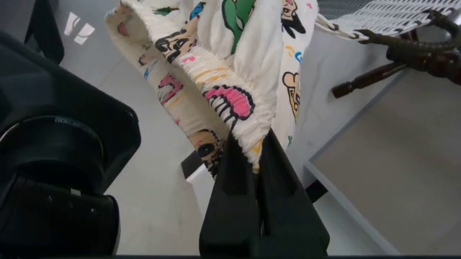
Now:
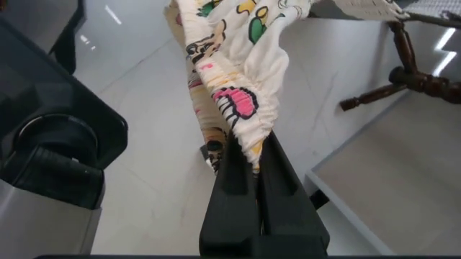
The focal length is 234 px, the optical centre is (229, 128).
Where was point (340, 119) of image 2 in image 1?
[333, 106]
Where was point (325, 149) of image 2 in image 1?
[321, 137]
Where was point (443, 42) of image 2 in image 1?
out of view
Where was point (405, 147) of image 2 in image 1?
[411, 129]
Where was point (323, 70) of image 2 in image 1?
[306, 59]
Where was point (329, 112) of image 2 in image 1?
[320, 101]
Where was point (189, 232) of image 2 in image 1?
[189, 234]
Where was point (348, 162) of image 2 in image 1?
[347, 150]
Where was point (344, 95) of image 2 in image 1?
[335, 81]
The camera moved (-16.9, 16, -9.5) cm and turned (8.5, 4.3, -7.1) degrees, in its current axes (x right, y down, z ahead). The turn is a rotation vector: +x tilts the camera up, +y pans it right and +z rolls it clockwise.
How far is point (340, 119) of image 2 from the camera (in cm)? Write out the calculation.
Match in image 1: (333, 106)
Lens distortion: small
With the camera's turn undone = (333, 106) rotated by (-8.5, -4.3, 7.1) degrees = (312, 152)
Disparity in y = 152 − 119 = 33 px
Pixels from centre = 152 − 128 = 24 px
Depth = (focal length × move down − pixels from centre × move ahead) ÷ disparity = (234 × 16 − 24 × (-9.5)) ÷ 33 = (3744 − (-228)) ÷ 33 = 3972 ÷ 33 = 120.4 cm
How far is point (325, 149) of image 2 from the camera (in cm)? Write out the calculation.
Match in image 1: (321, 137)
Lens distortion: small
With the camera's turn undone = (321, 137) rotated by (-8.5, -4.3, 7.1) degrees = (299, 182)
Disparity in y = 182 − 149 = 33 px
Pixels from centre = 182 − 128 = 54 px
Depth = (focal length × move down − pixels from centre × move ahead) ÷ disparity = (234 × 16 − 54 × (-9.5)) ÷ 33 = (3744 − (-513)) ÷ 33 = 4257 ÷ 33 = 129.0 cm
